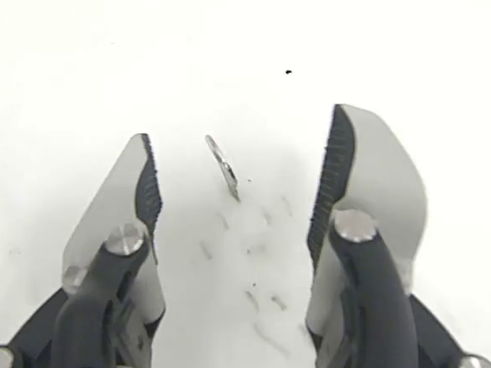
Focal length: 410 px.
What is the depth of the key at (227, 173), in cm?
15.7
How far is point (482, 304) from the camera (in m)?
0.154
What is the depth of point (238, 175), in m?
0.158
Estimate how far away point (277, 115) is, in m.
0.164
